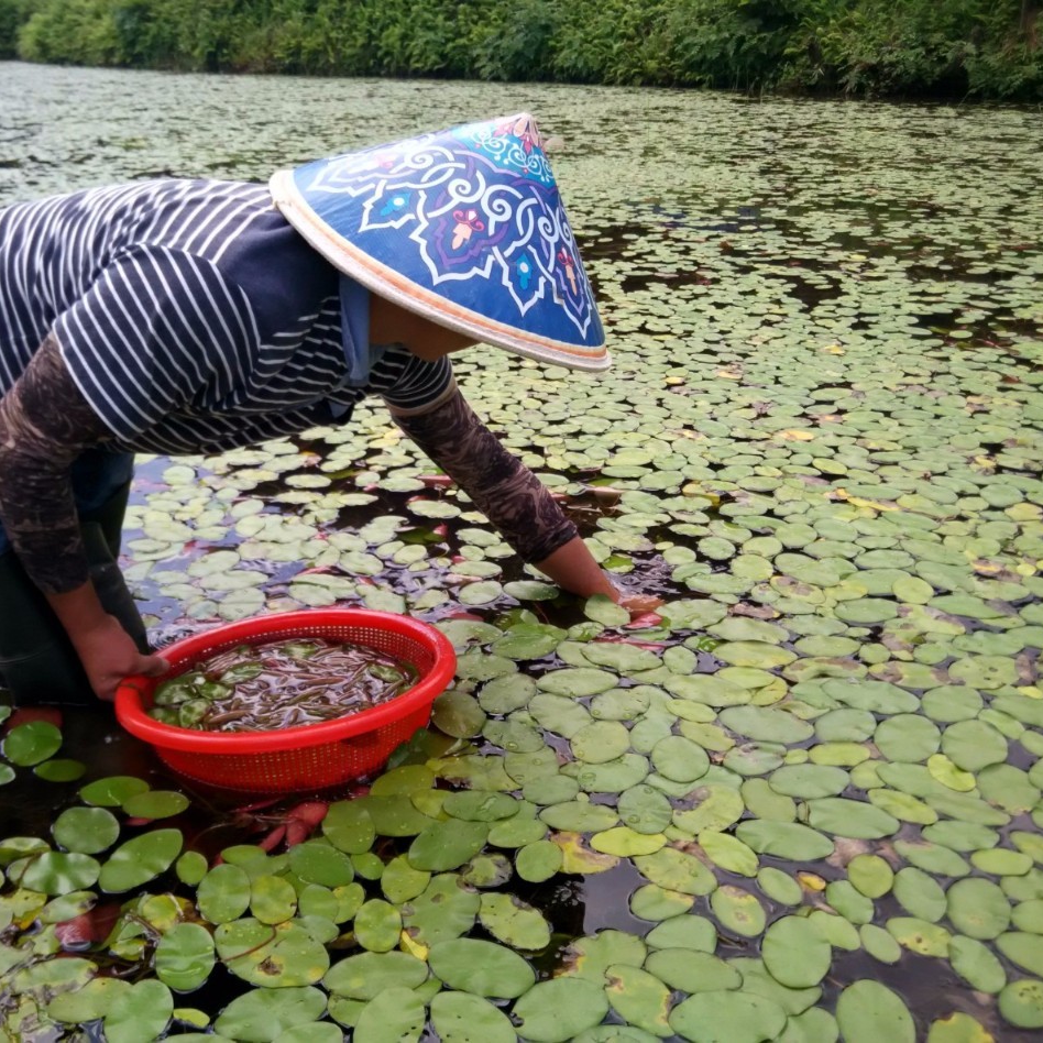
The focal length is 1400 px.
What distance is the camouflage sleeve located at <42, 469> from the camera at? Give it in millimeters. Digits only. 1465
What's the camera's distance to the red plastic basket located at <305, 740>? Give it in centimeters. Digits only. 156
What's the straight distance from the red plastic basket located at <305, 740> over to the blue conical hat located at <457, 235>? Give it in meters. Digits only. 0.58
